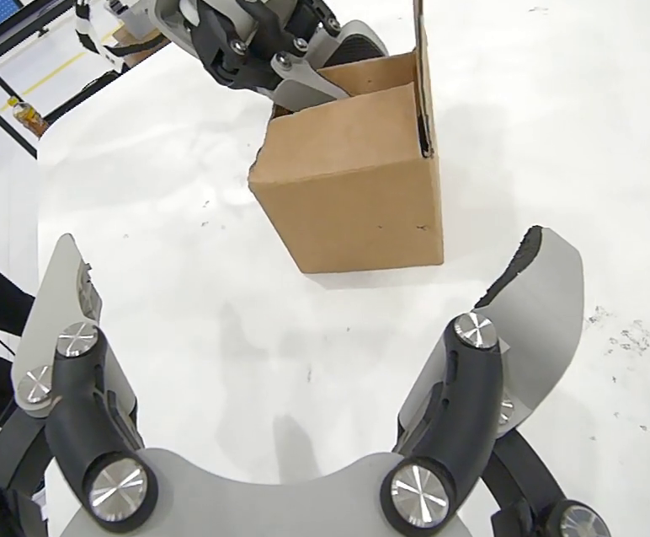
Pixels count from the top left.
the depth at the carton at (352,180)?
16.8 cm
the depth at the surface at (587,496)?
15.7 cm
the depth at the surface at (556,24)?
29.4 cm
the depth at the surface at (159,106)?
42.1 cm
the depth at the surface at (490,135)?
25.8 cm
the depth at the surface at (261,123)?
34.3 cm
